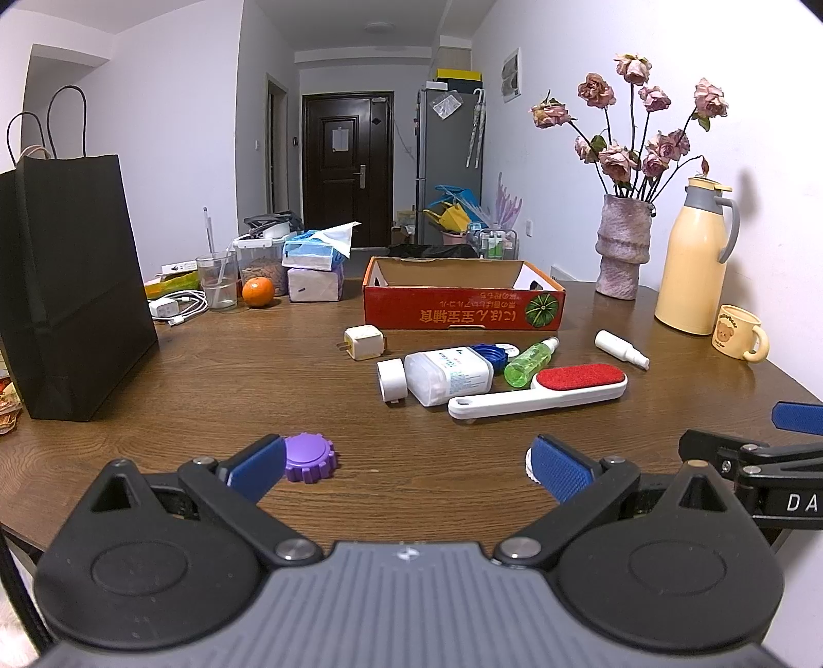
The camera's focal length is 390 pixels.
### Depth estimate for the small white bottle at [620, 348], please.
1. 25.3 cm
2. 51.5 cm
2

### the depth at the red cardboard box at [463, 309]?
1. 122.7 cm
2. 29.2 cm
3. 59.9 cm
3

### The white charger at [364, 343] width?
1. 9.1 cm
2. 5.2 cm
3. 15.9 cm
2

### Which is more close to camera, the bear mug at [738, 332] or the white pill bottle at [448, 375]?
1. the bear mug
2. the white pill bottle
2

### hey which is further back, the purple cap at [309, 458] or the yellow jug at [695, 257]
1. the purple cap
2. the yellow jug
2

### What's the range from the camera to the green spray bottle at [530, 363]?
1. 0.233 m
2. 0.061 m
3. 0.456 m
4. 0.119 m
3

